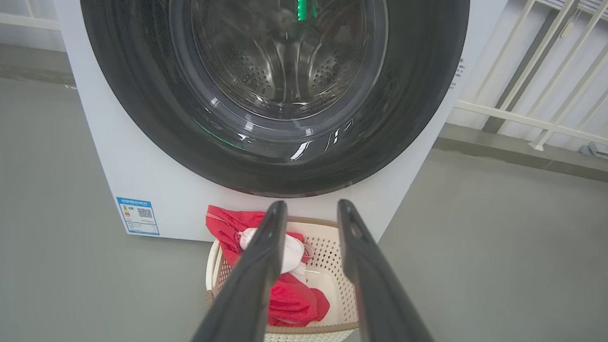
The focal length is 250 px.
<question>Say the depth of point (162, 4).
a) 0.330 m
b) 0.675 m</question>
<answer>a) 0.330 m</answer>
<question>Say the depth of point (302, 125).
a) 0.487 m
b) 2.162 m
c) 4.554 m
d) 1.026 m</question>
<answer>a) 0.487 m</answer>
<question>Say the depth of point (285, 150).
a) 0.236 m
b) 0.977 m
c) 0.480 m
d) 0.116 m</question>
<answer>c) 0.480 m</answer>
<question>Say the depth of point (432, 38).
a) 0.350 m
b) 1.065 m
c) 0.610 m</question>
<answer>a) 0.350 m</answer>
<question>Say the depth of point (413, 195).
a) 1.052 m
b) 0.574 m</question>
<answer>a) 1.052 m</answer>
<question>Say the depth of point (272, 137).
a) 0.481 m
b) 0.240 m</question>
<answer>a) 0.481 m</answer>
